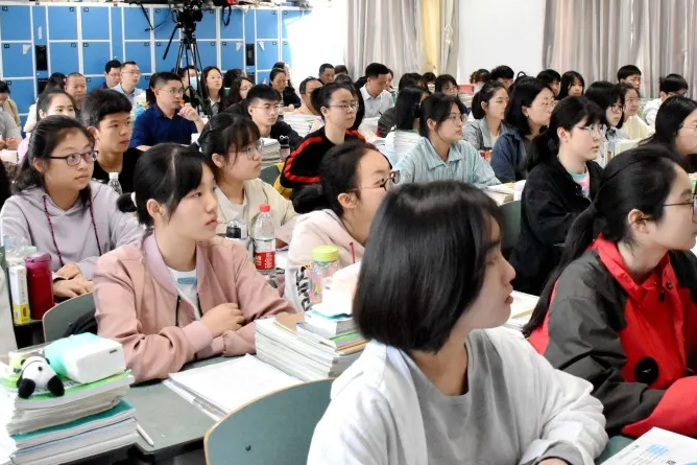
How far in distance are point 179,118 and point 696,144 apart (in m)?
3.68

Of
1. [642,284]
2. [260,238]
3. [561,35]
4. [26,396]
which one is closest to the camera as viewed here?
[26,396]

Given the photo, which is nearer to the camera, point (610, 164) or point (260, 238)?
point (610, 164)

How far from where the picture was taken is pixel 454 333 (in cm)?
139

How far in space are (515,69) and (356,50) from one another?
2.79 meters

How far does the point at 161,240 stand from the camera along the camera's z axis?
248 centimetres

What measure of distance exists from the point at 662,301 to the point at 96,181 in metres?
2.55

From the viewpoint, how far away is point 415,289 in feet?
4.37

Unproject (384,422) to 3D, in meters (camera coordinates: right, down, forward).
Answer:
(0.06, 0.29, 1.35)

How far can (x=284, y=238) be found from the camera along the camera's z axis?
12.1ft

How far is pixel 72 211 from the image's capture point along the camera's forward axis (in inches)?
134

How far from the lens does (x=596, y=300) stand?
75.1 inches

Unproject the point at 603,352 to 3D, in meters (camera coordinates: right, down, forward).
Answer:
(0.54, 0.26, 1.85)

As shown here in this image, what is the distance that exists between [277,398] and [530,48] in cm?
861

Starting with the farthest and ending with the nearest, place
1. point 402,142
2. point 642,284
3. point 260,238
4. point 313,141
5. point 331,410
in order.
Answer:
1. point 402,142
2. point 313,141
3. point 260,238
4. point 642,284
5. point 331,410

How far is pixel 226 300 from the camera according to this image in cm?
259

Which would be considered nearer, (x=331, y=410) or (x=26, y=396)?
(x=331, y=410)

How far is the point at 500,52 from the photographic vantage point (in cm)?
1013

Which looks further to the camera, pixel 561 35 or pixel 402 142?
pixel 561 35

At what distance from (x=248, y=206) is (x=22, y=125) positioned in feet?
22.7

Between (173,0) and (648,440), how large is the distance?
412 inches

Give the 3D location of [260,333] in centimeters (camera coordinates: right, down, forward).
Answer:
(-22, 26, 228)

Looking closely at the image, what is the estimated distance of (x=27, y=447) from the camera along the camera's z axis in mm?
1738
